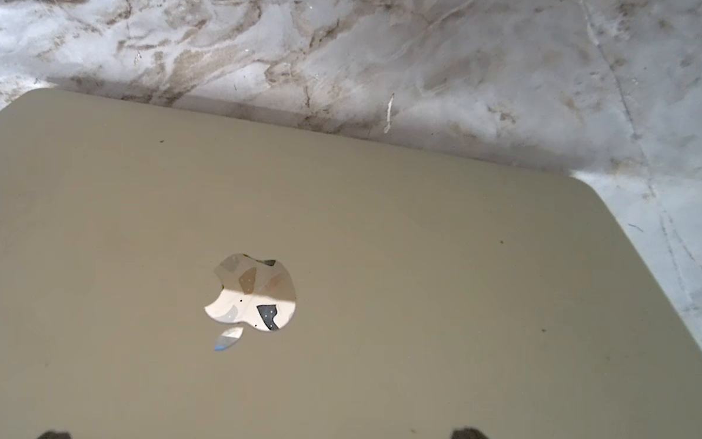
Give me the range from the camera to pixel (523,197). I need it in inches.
It's 8 inches away.
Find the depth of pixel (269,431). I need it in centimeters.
9 centimeters or so.
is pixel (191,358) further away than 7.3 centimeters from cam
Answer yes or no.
yes
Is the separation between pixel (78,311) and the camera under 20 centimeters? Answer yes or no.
yes
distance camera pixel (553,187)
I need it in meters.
About 0.22 meters.
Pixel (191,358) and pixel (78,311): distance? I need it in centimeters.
About 4 centimeters apart.
